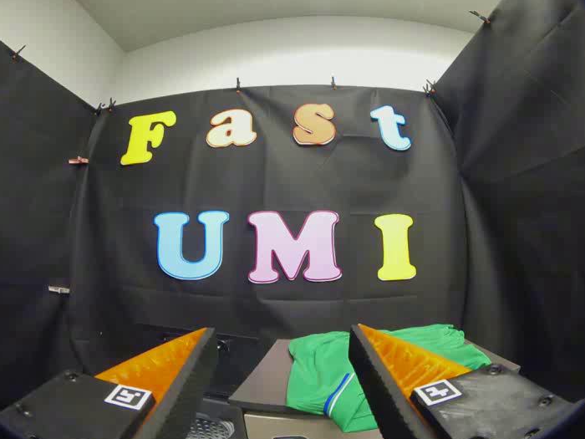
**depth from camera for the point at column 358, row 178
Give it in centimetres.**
It's roughly 113.2 cm from the lens.

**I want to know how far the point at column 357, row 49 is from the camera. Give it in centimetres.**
The point at column 357, row 49 sits about 172.9 cm away.

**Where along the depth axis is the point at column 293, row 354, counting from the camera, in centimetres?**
42.7 cm from the camera.

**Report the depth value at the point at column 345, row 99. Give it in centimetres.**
126.6 cm from the camera.

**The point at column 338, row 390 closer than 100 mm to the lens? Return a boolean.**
false

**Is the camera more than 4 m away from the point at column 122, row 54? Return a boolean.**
false

